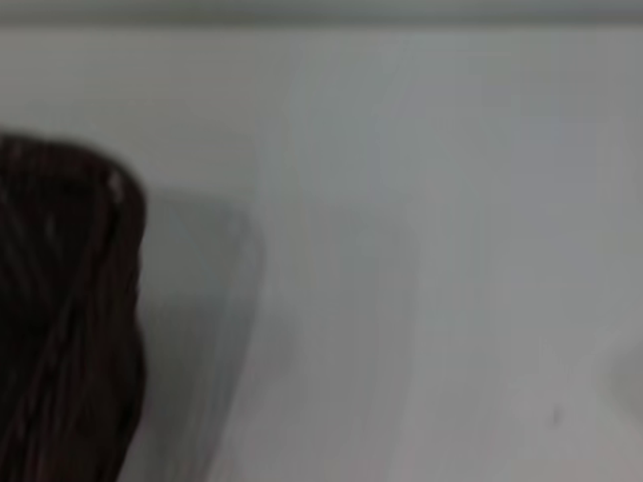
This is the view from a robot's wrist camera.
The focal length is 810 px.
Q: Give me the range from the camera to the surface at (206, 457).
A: about 35.1cm
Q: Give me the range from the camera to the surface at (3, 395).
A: about 37.0cm
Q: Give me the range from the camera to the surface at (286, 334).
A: about 37.7cm
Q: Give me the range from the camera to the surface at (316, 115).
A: about 44.7cm
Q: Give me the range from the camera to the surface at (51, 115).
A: about 47.0cm
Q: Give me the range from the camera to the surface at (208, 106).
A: about 46.1cm
